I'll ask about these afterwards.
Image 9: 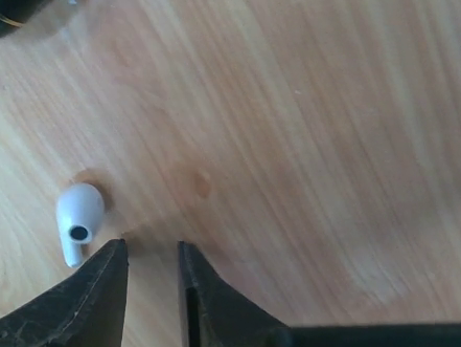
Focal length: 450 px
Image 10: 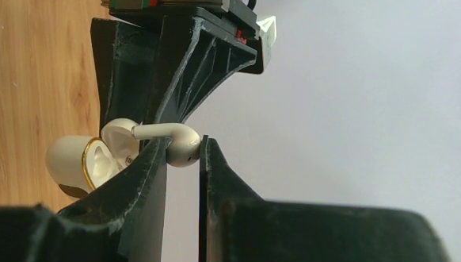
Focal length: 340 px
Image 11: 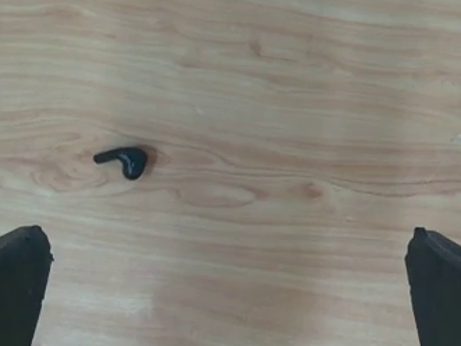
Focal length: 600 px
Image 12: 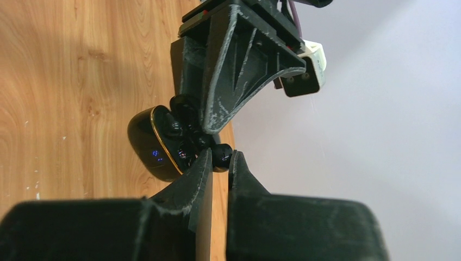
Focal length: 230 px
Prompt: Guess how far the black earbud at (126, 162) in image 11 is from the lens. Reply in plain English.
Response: The depth is 13.0 inches.

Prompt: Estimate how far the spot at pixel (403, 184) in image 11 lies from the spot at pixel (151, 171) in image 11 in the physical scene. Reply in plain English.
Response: They're about 5.5 inches apart.

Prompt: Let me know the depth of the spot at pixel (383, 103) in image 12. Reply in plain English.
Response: That's 20.9 inches.

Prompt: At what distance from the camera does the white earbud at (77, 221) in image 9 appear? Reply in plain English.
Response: That's 5.1 inches.

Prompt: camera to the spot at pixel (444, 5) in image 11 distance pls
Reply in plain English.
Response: I'd estimate 12.4 inches.

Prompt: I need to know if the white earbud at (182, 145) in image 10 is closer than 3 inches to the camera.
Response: No

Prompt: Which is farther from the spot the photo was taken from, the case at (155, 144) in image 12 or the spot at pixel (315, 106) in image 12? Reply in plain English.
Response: The spot at pixel (315, 106) in image 12 is the farther one.

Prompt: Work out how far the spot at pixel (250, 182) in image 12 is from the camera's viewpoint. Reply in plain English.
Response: The camera is 3.6 inches from the spot at pixel (250, 182) in image 12.

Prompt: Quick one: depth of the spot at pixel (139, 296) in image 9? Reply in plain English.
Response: I'd say 6.1 inches.

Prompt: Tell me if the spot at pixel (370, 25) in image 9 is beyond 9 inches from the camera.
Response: No

